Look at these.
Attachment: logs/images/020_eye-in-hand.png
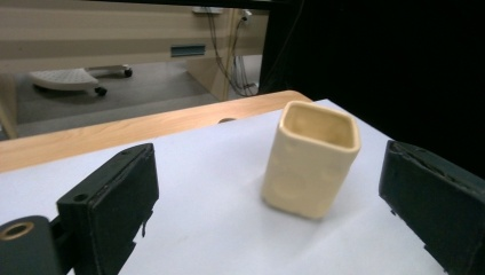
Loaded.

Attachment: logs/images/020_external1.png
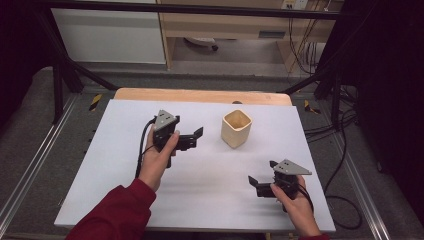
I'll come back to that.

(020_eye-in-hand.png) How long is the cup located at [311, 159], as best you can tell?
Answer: 13.0 centimeters
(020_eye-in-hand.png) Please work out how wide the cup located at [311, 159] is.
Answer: 7.8 centimeters
